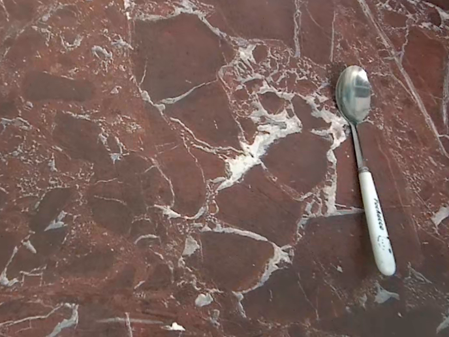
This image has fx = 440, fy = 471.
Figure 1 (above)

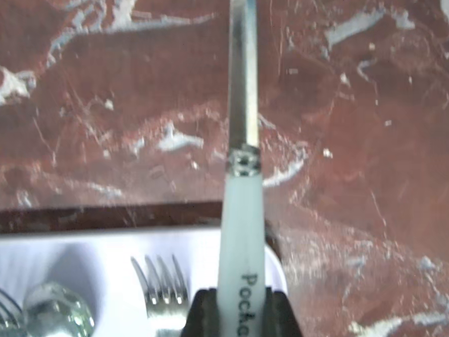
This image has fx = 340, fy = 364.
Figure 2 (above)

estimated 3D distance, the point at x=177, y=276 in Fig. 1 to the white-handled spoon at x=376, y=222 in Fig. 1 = 18.2cm
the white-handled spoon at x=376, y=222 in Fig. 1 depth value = 40.3cm
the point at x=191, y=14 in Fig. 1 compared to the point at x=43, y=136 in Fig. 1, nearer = the point at x=43, y=136 in Fig. 1
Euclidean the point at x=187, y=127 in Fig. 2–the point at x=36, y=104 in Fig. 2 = 8.3cm
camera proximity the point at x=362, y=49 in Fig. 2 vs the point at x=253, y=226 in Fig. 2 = the point at x=253, y=226 in Fig. 2
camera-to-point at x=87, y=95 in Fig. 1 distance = 29.6cm
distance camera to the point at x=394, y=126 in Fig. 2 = 18.6cm
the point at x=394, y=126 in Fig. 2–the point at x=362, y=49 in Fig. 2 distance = 4.5cm
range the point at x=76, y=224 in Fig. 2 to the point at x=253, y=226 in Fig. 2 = 15.2cm
